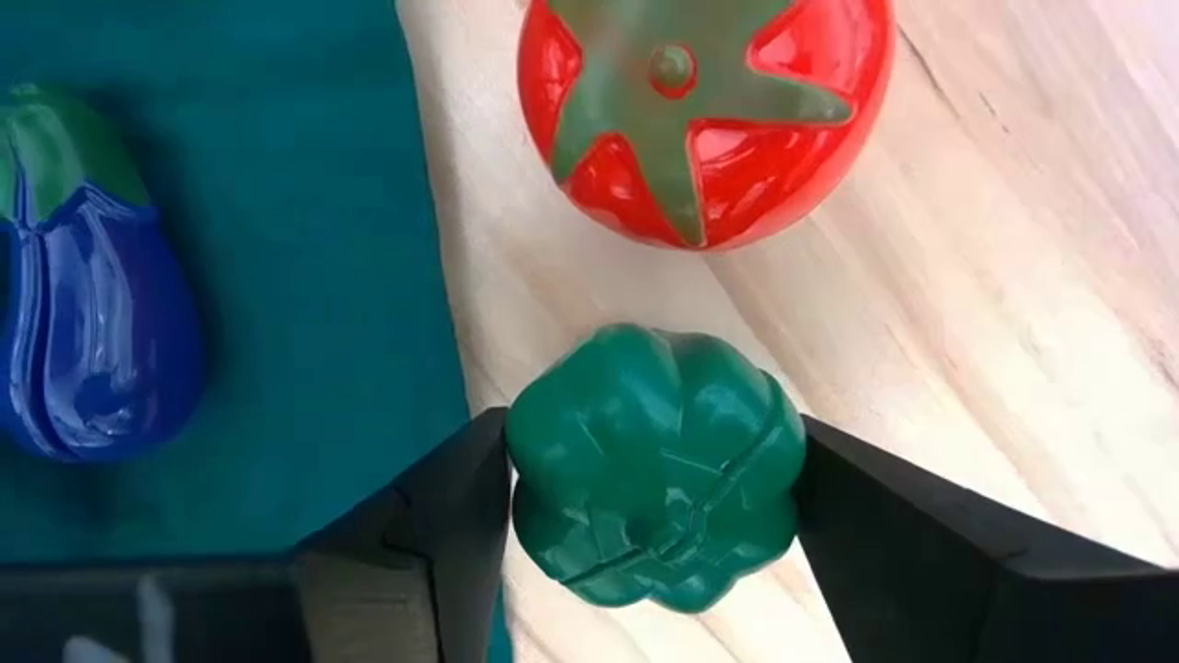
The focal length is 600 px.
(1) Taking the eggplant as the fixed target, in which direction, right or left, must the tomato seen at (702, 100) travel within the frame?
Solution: left
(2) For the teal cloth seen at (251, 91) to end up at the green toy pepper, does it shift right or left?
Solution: right
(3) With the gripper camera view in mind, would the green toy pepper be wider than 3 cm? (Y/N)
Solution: Y
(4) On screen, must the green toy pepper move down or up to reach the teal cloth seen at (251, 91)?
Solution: up
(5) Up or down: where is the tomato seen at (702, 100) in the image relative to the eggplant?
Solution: up
